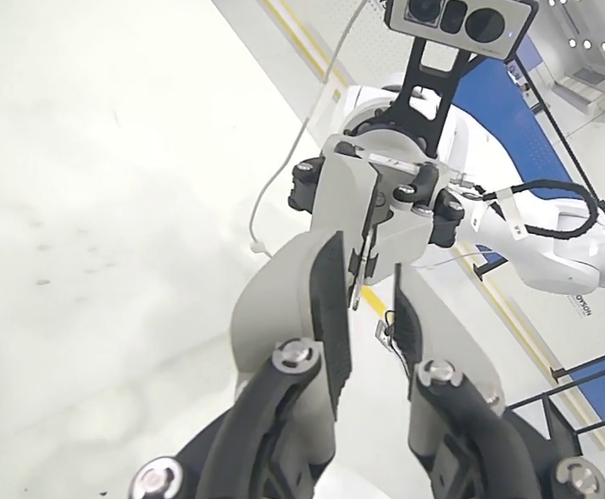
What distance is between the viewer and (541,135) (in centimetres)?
268.7

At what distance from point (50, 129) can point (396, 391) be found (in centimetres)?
165.6

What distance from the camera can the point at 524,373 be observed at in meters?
3.085

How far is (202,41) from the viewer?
0.563m

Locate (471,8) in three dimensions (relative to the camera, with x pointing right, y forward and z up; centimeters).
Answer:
(7.4, 17.3, 10.8)

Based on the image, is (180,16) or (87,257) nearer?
(87,257)

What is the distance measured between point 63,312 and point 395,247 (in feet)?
0.720

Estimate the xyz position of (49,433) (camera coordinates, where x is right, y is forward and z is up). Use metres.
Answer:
(-0.138, 0.236, -0.101)

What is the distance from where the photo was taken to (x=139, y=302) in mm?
315

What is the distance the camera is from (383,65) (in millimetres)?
2818

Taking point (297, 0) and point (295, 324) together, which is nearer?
point (295, 324)

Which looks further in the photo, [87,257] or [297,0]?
[297,0]

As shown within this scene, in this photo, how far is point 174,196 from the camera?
1.292 feet

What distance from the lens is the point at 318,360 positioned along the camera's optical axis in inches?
3.52

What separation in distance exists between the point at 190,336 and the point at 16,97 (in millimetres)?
212

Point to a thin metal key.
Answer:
(356,279)

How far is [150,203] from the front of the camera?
1.208 ft

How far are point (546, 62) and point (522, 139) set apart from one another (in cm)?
460.7
